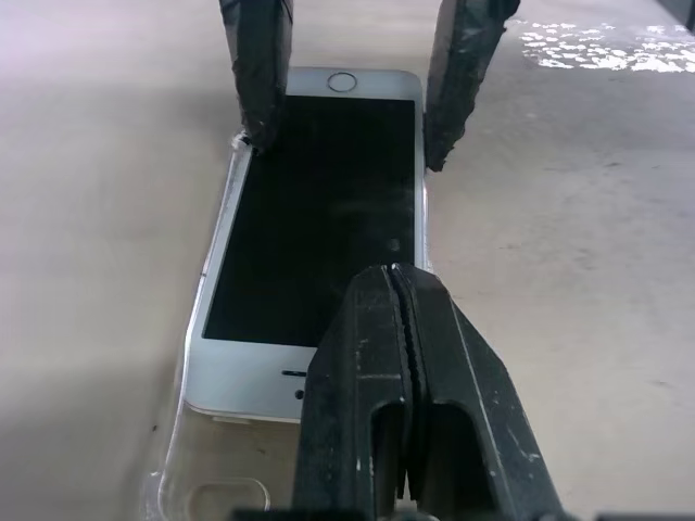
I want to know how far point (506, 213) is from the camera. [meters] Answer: About 0.129 m from the camera.
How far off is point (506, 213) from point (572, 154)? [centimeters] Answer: Roughly 4.1 cm.
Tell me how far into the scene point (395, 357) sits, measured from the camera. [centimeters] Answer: 6.3 cm from the camera.
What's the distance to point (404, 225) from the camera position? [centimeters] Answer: I'd say 11.6 cm.
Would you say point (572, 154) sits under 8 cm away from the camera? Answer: no
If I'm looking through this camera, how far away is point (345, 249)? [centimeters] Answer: 10.8 cm, roughly.
